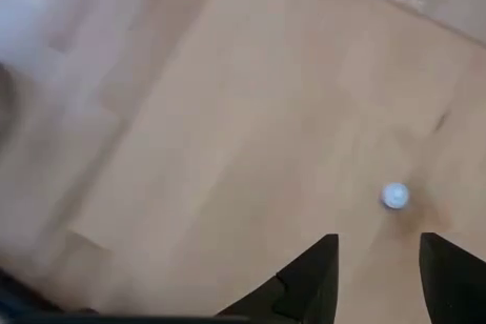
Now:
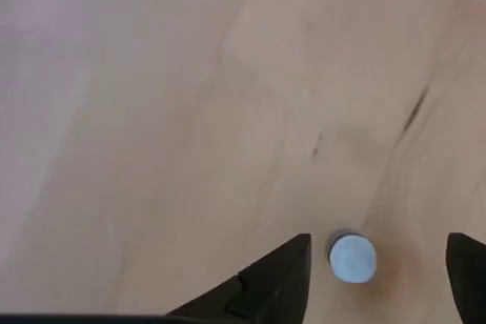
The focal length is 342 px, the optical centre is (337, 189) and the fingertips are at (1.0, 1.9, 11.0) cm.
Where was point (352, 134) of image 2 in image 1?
[402, 132]
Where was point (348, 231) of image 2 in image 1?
[395, 185]
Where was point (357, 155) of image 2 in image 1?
[404, 143]
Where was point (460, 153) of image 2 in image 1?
[468, 147]
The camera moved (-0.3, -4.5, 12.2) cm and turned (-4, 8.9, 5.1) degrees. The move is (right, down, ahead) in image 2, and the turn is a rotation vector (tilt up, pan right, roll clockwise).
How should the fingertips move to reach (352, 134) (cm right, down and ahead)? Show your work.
Same point in image 1: (402, 132)
Lens distortion: small
Corrected for the turn = (402, 132) rotated by (4, -8.9, -5.1) degrees = (342, 105)
Disparity in y = 105 - 134 = -29 px
Pixels from centre = 105 - 189 = -84 px
Depth = (focal length * move down - pixels from centre * move ahead) / disparity = (342 * (-4.5) - (-84) * 12.2) / (-29) = (-1539 - (-1024.8)) / (-29) = -514.2 / (-29) = 17.7 cm
Right of the camera = (x - centre x) * depth / focal length = (352 - 337) * 17.7 / 342 = 0.8 cm
Down from the camera = (y - centre y) * depth / focal length = (134 - 189) * 17.7 / 342 = -2.8 cm
Offset = (right, down, depth) - fingertips = (0.8, -2.8, 17.7) - (1.0, 1.9, 11.0) = (-0.2, -4.7, 6.7) cm
Is that point where the fingertips would close? no
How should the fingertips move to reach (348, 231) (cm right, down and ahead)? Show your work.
Same point in image 1: (395, 185)
Lens distortion: small
Corrected for the turn = (395, 185) rotated by (4, -8.9, -5.1) degrees = (340, 159)
Disparity in y = 159 - 231 = -72 px
Pixels from centre = 159 - 189 = -30 px
Depth = (focal length * move down - pixels from centre * move ahead) / disparity = (342 * (-4.5) - (-30) * 12.2) / (-72) = (-1539 - (-366)) / (-72) = -1173 / (-72) = 16.3 cm
Right of the camera = (x - centre x) * depth / focal length = (348 - 337) * 16.3 / 342 = 0.5 cm
Down from the camera = (y - centre y) * depth / focal length = (231 - 189) * 16.3 / 342 = 2.0 cm
Offset = (right, down, depth) - fingertips = (0.5, 2.0, 16.3) - (1.0, 1.9, 11.0) = (-0.5, 0.1, 5.3) cm
Is that point where the fingertips would close? no
